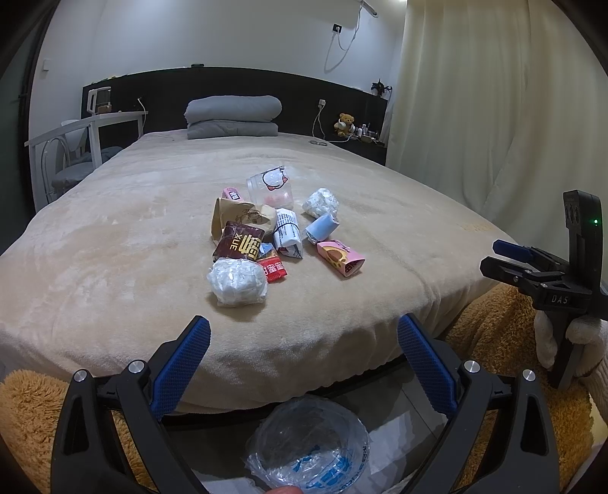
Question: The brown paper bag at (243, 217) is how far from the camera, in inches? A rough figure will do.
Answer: roughly 13 in

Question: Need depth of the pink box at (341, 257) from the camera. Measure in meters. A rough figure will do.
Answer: roughly 0.31 m

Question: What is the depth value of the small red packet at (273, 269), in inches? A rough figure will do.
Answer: roughly 11 in

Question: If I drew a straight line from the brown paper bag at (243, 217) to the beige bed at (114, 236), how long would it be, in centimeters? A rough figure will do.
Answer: roughly 22 cm

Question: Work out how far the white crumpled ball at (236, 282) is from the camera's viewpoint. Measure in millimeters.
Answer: roughly 223 mm

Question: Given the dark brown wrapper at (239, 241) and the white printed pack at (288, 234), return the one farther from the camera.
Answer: the white printed pack

